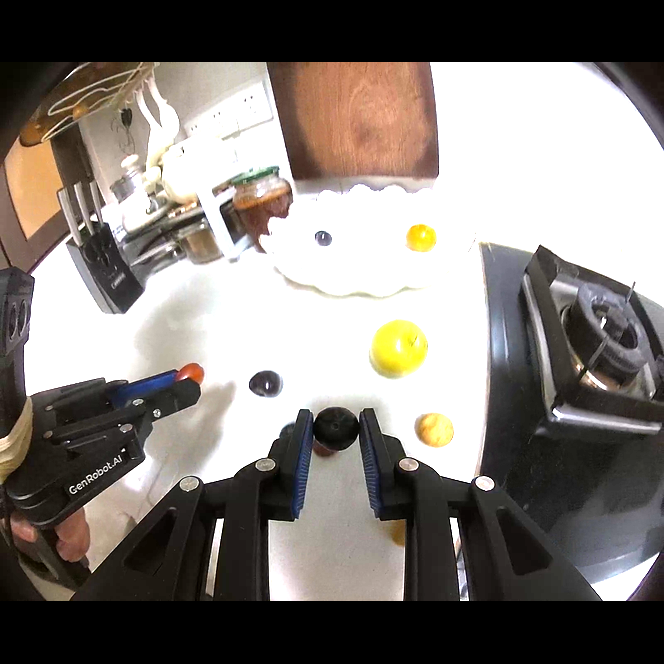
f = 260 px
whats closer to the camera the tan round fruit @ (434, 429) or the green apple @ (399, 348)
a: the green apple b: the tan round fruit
b

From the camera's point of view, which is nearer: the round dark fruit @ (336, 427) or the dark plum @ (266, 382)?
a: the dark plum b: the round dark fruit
b

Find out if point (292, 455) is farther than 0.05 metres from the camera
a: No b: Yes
b

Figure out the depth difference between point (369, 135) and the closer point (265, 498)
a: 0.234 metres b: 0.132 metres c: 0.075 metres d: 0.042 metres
a

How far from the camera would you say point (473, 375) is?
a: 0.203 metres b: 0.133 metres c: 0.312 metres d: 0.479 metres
a

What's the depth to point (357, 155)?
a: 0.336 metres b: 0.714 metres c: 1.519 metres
a

